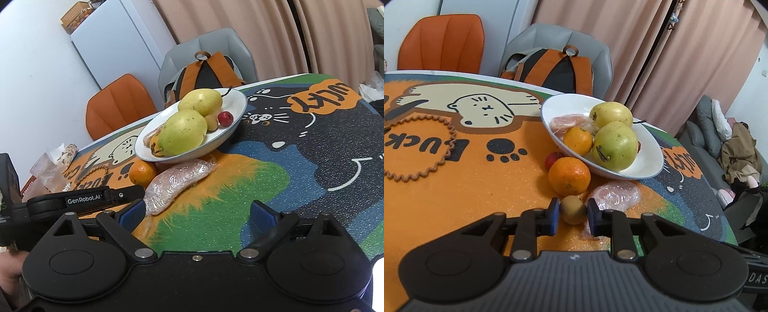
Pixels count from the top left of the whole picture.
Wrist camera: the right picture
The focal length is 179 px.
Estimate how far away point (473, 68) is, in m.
0.689
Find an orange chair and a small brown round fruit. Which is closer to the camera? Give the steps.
Orange chair: at (442, 43), depth ≈ 56.0 cm
Small brown round fruit: at (574, 209), depth ≈ 14.3 cm
Comparison: 14.3 < 56.0
Closer: small brown round fruit
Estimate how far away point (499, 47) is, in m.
0.760
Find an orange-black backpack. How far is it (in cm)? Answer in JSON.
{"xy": [552, 70], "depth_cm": 58.6}
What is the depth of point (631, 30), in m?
1.099
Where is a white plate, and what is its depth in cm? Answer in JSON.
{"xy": [645, 165], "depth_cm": 25.7}
